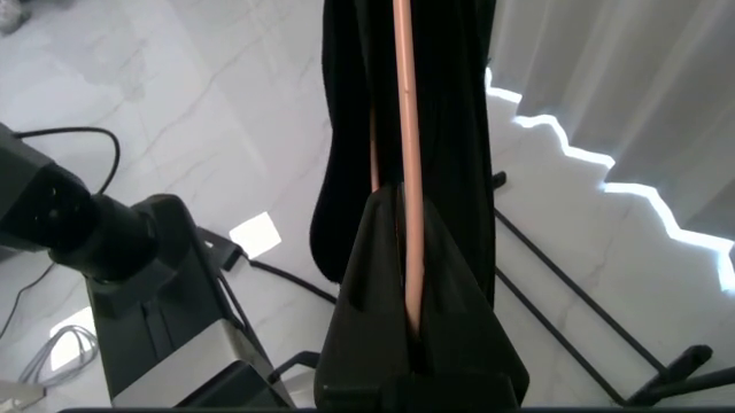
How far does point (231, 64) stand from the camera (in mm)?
1925

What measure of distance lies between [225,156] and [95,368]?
34.91 inches

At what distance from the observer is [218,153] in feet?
5.287

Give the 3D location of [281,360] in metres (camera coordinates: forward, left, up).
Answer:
(1.105, 0.250, -0.461)

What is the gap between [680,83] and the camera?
920 mm

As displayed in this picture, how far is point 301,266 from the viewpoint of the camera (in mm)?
1268

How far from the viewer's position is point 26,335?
4.144 feet

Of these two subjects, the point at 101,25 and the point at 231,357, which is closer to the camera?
the point at 231,357

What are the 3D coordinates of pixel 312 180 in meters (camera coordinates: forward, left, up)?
(1.454, 0.205, 0.103)

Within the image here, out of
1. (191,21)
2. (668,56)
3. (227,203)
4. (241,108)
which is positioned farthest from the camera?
(191,21)

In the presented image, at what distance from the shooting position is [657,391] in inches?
33.08

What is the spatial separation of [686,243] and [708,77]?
0.495m

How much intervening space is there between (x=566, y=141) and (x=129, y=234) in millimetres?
1394

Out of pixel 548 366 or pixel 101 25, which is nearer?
pixel 548 366

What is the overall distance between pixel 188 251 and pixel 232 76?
1675 mm

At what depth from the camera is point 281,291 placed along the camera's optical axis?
122.8 centimetres

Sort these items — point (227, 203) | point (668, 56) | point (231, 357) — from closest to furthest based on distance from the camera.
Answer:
point (231, 357) → point (668, 56) → point (227, 203)

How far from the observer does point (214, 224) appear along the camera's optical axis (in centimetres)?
141.5

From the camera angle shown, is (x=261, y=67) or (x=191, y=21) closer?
(x=261, y=67)

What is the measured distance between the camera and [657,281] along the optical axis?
1060 mm

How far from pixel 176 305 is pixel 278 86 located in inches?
60.99

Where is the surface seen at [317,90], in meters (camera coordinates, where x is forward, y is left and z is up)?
(1.702, 0.220, 0.538)

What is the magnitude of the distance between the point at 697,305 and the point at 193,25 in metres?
2.647
